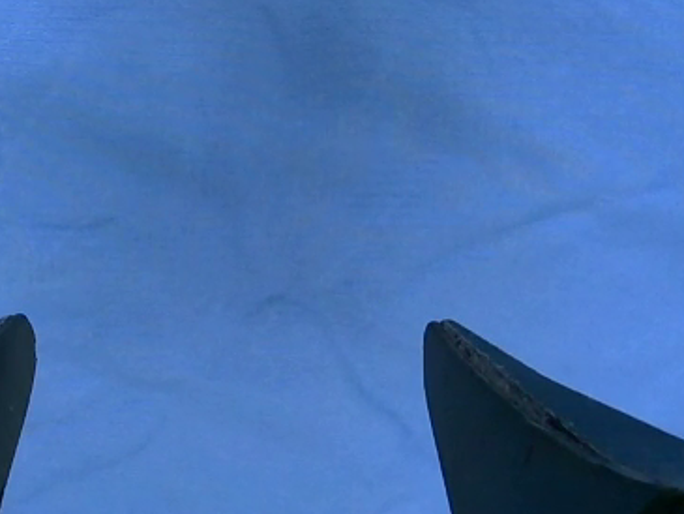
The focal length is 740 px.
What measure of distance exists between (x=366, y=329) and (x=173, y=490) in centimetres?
10.0

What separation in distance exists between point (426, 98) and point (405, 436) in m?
0.13

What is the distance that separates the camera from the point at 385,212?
249 millimetres

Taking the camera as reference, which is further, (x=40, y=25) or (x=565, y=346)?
(x=565, y=346)

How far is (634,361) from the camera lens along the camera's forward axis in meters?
0.29

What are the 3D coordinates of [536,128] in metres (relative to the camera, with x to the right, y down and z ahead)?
(0.062, -0.041, 0.244)

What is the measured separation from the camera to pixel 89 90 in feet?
0.70

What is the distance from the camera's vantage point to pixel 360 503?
30.2cm

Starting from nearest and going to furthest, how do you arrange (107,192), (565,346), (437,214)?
(107,192), (437,214), (565,346)

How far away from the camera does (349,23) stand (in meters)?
0.22

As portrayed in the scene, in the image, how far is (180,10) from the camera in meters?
0.21

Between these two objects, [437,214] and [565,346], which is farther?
[565,346]

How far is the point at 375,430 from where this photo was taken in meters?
0.29

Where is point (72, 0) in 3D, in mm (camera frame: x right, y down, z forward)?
(-77, -74, 203)

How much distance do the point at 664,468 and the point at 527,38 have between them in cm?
17.7

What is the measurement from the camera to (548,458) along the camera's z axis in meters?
0.09

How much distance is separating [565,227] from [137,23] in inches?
6.16

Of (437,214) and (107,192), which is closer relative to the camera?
(107,192)

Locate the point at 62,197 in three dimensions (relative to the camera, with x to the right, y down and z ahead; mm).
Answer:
(-89, -19, 227)

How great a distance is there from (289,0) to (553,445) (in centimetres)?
16.3

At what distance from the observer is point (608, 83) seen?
24.2 centimetres

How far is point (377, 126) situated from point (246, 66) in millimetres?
46

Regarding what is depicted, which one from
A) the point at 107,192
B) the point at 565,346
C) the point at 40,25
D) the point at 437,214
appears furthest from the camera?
the point at 565,346
